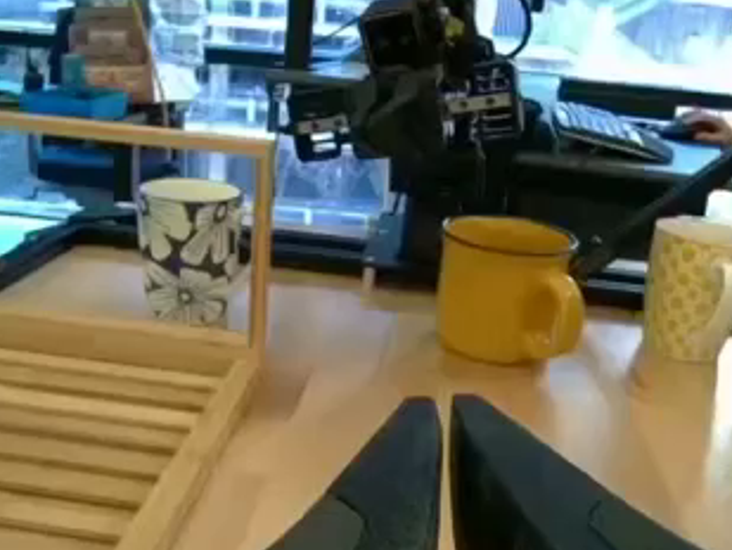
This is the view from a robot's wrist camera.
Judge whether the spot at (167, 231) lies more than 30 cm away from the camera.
yes
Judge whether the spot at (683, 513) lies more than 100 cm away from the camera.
no
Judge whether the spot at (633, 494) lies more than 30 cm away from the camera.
yes
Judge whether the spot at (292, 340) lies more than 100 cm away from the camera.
no
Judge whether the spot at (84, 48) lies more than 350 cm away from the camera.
no
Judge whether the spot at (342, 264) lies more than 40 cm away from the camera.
yes
